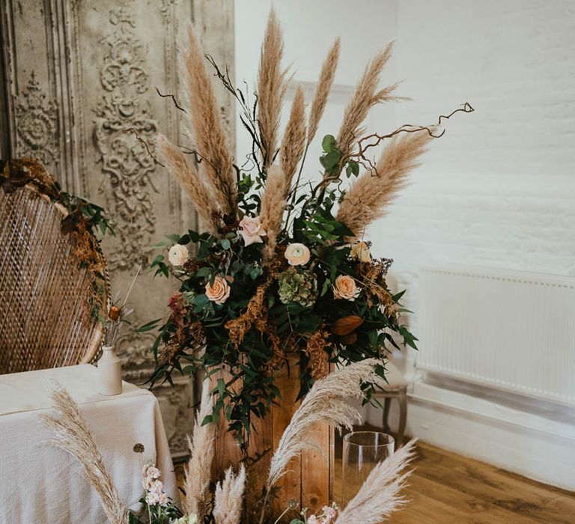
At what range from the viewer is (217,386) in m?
1.79

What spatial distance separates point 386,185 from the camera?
5.72 ft

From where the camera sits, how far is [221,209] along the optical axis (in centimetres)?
185

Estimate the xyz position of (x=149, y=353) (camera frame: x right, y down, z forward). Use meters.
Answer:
(-0.65, 0.43, 3.41)

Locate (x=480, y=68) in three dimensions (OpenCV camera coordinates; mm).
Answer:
(956, -960, 3596)

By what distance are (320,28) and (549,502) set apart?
2.53 m

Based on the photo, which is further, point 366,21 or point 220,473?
point 366,21

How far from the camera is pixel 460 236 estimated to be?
3732 mm

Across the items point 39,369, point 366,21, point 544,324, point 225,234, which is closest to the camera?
point 225,234

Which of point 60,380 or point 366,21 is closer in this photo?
point 60,380

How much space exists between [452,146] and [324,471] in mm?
2307

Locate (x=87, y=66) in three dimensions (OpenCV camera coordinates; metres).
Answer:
(-0.86, -0.84, 3.12)

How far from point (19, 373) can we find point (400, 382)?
2.06 metres

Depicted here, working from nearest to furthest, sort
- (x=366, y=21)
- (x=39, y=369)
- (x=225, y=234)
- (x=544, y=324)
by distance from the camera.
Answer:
(x=225, y=234)
(x=39, y=369)
(x=544, y=324)
(x=366, y=21)

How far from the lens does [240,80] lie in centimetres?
351

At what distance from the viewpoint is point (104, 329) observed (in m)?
2.46

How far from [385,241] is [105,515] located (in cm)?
270

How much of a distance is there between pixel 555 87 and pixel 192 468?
260 cm

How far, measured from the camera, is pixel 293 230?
190cm

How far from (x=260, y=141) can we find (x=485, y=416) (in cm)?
226

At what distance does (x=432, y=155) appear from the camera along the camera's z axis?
12.7ft

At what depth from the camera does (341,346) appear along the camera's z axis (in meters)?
1.88

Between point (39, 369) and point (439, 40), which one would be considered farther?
point (439, 40)
